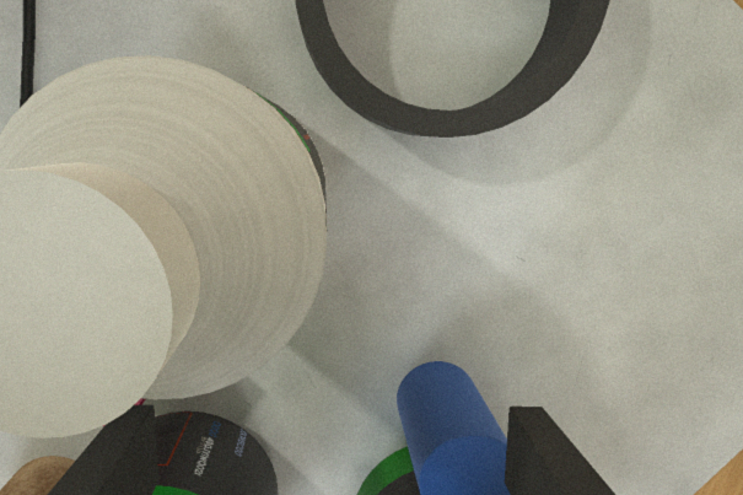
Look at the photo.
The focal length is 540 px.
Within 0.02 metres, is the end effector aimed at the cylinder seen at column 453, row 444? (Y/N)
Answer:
N
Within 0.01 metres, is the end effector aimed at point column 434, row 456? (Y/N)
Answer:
N
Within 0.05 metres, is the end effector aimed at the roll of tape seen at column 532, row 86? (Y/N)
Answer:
N
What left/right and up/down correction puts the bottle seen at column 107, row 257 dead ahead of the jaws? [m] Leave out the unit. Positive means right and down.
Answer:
(-0.024, -0.064)
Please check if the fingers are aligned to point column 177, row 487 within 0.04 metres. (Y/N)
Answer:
N
